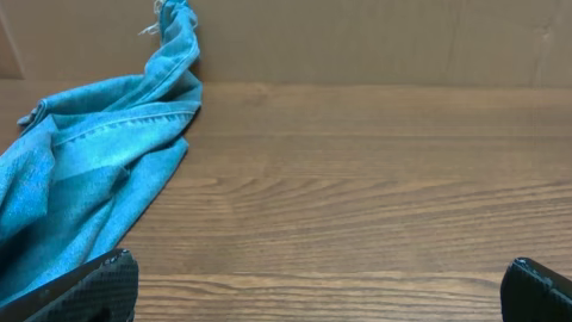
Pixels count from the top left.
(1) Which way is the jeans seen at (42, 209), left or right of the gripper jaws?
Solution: left
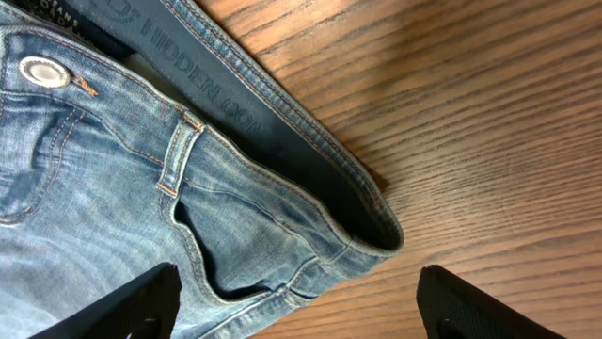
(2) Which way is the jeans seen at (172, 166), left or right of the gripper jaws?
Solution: left
